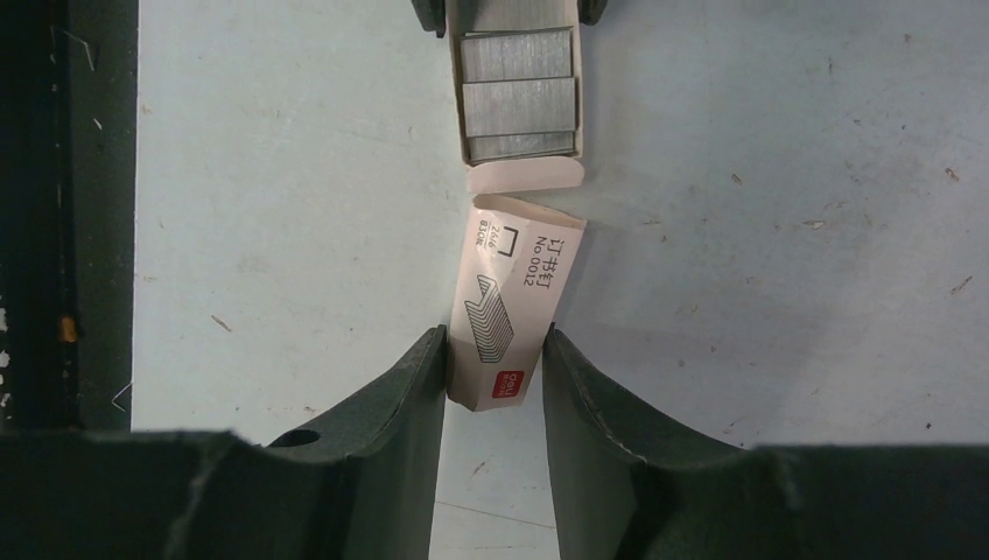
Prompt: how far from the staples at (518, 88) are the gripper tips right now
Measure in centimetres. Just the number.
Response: 6.9

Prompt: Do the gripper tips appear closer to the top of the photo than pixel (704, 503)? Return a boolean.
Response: true

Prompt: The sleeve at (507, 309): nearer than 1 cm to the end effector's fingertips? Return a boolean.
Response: false

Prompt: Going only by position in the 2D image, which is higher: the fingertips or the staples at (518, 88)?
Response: the staples at (518, 88)

